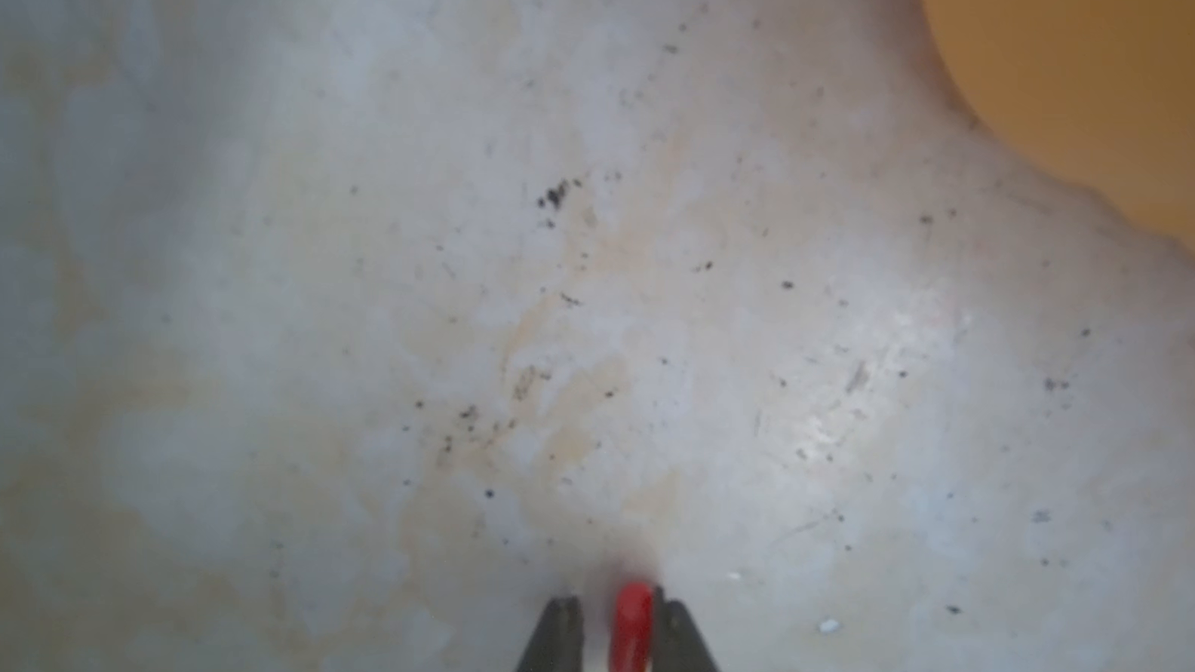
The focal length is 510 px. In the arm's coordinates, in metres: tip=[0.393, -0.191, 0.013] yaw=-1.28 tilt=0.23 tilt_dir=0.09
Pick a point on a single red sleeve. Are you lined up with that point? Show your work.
Single red sleeve: pixel (631, 632)
Spot straight below the gripper: (599, 610)
Gap right in the image ≈ 0.006 m
Gap up in the image ≈ -0.002 m
Image right, in the arm's axes = (cos(yaw), sin(yaw)) = (cos(-1.28), sin(-1.28)) = (0.287, -0.958)
Image up, in the arm's axes = (-sin(yaw), cos(yaw)) = (0.958, 0.287)
Move = gap right × image right + gap up × image up = 0.006 × (0.287, -0.958) + (-0.002) × (0.958, 0.287) = (0.000, -0.006) m
New position = tip + move = (0.393, -0.191) + (0.000, -0.006) = (0.393, -0.197) m
Distance to move = √(0.000² + (-0.006)²) = 0.006 m
Lined up (within 0.02 m)? 0.006 < 0.02, so yes
